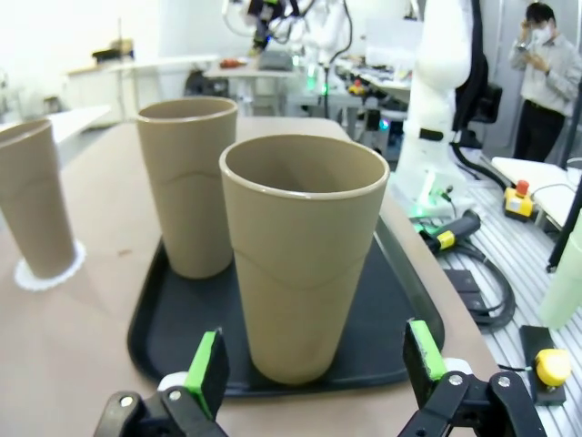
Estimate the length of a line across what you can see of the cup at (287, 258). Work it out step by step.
True size ≈ 6.9 cm
Endpoints: (236, 266), (368, 248)
Size in the image = sqrt((368 - 236)^2 + (266 - 248)^2) = 133 px
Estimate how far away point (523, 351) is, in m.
0.399
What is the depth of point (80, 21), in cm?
319.4
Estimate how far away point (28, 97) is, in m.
3.547
